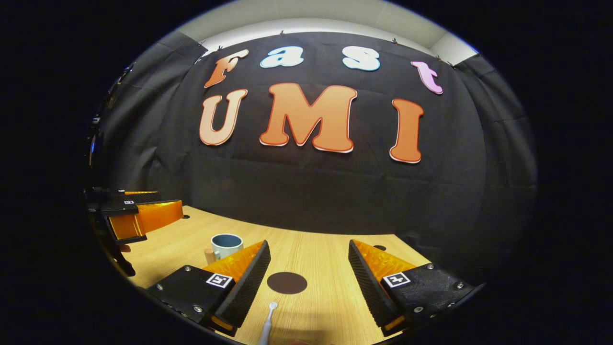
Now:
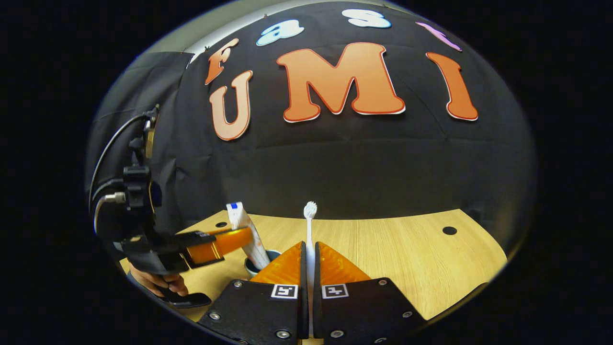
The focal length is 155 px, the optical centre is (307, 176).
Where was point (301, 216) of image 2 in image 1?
[255, 222]
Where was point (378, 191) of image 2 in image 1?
[319, 209]
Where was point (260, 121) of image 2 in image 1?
[239, 136]
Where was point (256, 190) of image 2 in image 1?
[221, 193]
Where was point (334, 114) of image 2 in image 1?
[297, 145]
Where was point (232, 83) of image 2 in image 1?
[228, 96]
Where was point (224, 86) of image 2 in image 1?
[220, 96]
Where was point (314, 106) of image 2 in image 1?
[285, 135]
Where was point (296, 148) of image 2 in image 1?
[261, 165]
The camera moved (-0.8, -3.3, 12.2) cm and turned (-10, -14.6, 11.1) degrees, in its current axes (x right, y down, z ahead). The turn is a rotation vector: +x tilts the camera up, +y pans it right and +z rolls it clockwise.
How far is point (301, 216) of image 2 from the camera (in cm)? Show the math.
In image 1: (255, 222)
Lens distortion: too large to triangulate
Depth ≈ 56.7 cm
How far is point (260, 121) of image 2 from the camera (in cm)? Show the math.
In image 1: (239, 136)
Lens distortion: too large to triangulate
Depth ≈ 50.7 cm
